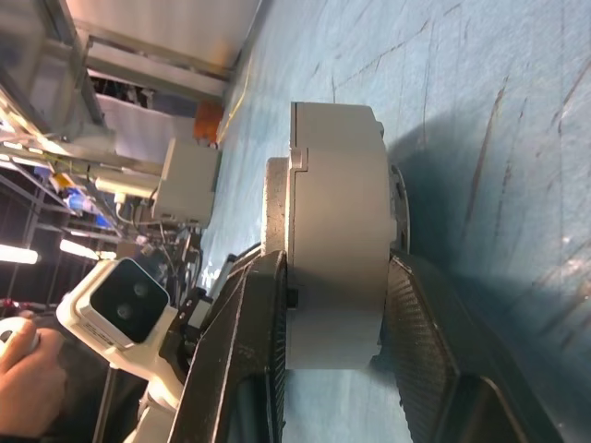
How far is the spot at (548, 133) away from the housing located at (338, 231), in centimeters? 5.7 centimeters.
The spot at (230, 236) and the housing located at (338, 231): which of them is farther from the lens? The spot at (230, 236).
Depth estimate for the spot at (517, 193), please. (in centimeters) 9.3 centimeters.
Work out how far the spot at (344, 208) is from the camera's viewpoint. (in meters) 0.090 meters.
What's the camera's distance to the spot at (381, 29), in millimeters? 193 millimeters.
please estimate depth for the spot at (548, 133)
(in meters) 0.089 meters.
